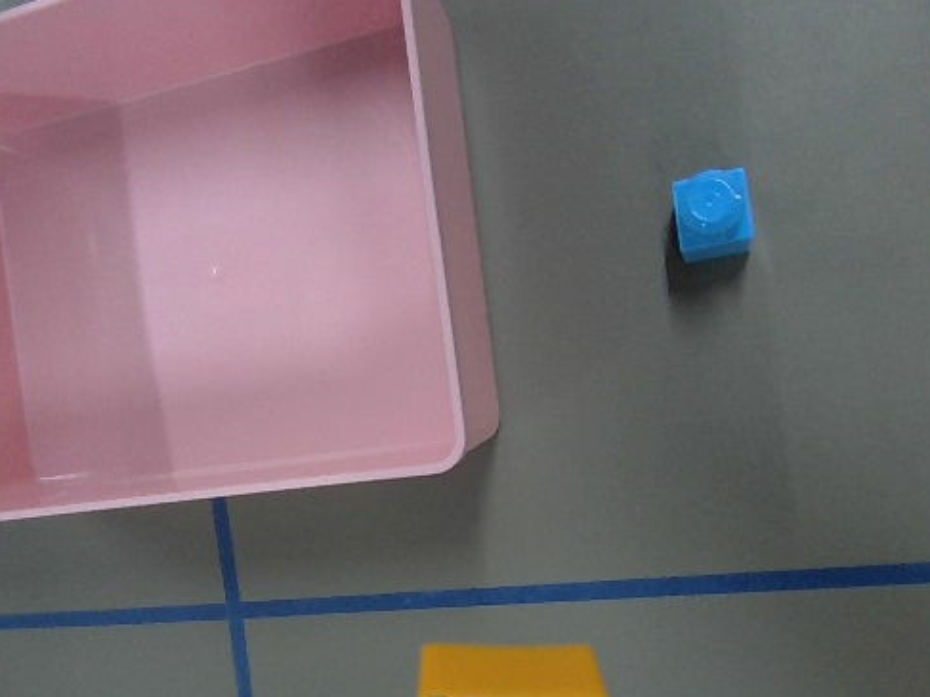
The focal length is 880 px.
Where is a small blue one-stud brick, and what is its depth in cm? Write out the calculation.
Position in the image: (715, 226)
Endpoints: (677, 219), (750, 209)
Span in the image = √((750 - 677)² + (219 - 209)²) = 74 px
Physical span ≈ 3.2 cm
Distance = focal length × physical span / span in the image = 880 × 3.2 / 74 = 38.1 cm
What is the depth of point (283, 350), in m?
0.50
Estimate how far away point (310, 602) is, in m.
0.50
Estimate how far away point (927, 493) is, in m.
0.40
